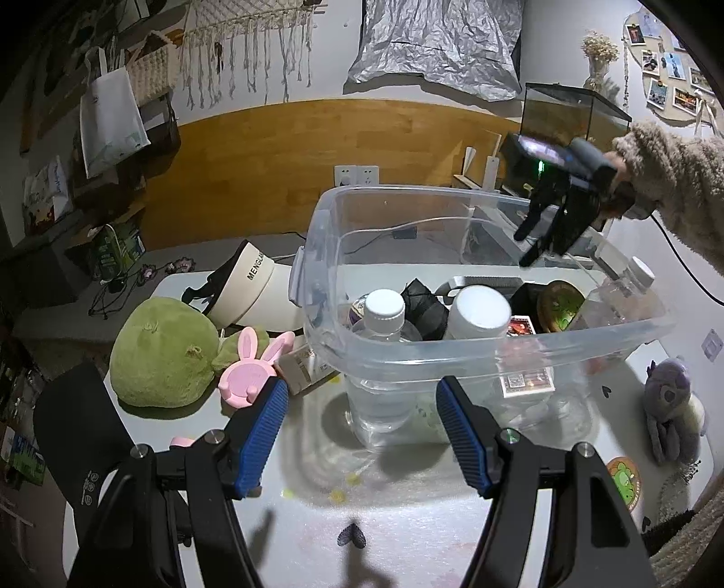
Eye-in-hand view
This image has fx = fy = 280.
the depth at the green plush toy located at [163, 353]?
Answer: 0.260 m
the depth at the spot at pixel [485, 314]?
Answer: 0.153 m
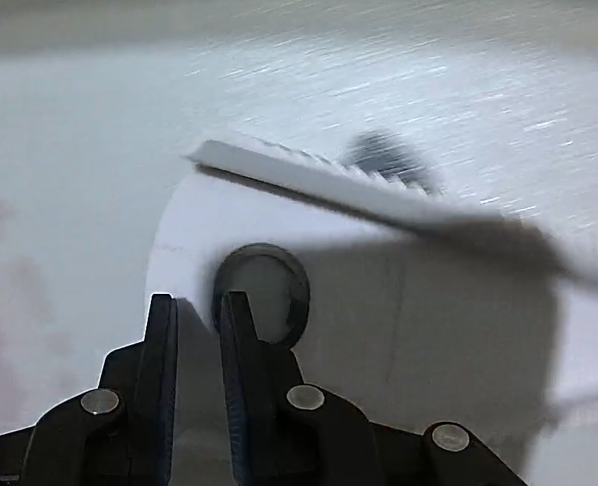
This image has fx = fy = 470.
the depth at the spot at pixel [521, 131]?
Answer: 0.120 m
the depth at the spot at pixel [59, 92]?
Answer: 0.150 m
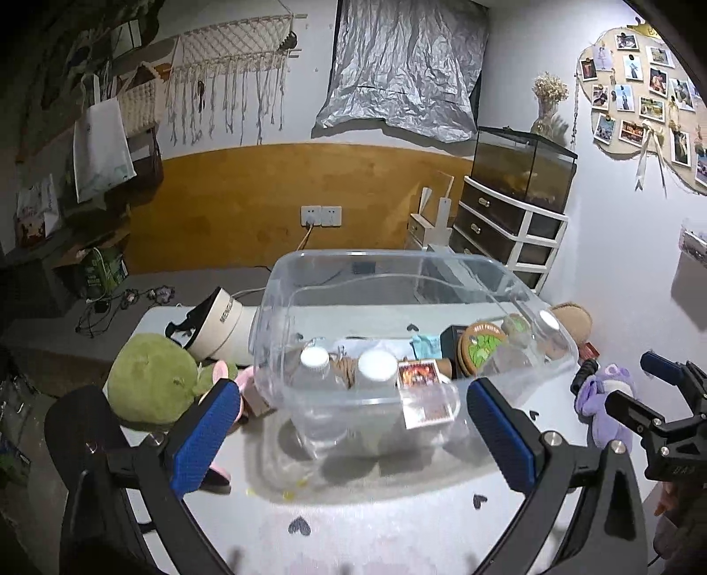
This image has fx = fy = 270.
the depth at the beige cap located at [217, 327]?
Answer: 0.432 m
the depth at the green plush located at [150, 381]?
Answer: 0.305 m
